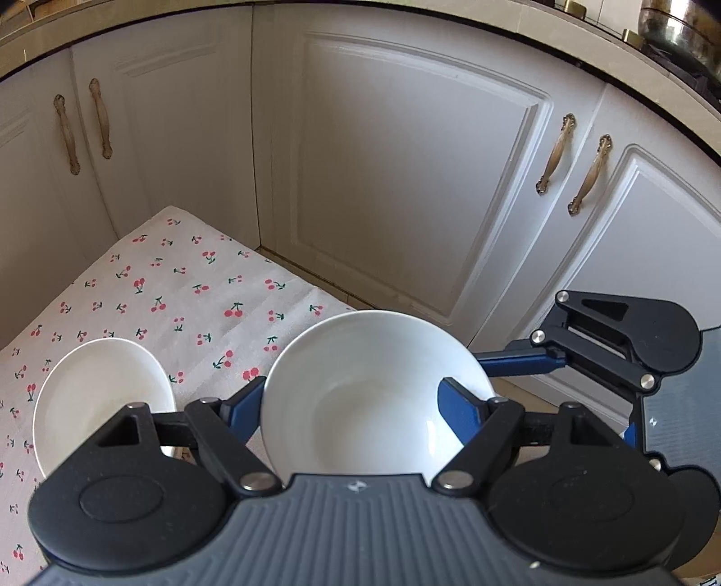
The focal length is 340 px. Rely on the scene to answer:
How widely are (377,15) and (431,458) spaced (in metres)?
0.567

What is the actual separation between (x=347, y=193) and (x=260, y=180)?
259 mm

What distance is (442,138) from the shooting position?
1.583ft

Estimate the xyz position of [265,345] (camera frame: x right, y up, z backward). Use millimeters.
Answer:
(-67, -31, -237)

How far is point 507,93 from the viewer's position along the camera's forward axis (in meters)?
0.376

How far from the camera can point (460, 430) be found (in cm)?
11.4

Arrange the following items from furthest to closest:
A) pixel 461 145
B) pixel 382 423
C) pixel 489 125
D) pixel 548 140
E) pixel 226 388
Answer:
pixel 461 145 → pixel 489 125 → pixel 548 140 → pixel 226 388 → pixel 382 423

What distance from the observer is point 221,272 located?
0.280m

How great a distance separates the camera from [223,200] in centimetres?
71.4

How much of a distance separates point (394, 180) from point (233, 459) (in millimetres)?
590

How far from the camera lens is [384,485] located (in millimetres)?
54

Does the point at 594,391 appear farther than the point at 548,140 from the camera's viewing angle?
Yes

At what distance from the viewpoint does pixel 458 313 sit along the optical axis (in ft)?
2.324

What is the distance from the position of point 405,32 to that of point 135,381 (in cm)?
54.5

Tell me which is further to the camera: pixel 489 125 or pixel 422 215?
pixel 422 215

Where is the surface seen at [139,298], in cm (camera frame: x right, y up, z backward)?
(-19.1, 0.4, -25.1)

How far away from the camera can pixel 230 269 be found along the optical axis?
0.928ft

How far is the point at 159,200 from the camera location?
21.56 inches

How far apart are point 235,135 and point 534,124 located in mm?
587

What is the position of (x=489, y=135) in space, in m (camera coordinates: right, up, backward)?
(0.201, 0.254, -0.435)

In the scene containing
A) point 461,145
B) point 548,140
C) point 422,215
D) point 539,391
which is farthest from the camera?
point 539,391

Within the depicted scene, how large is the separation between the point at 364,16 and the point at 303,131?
0.276 m

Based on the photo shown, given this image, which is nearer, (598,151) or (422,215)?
(598,151)
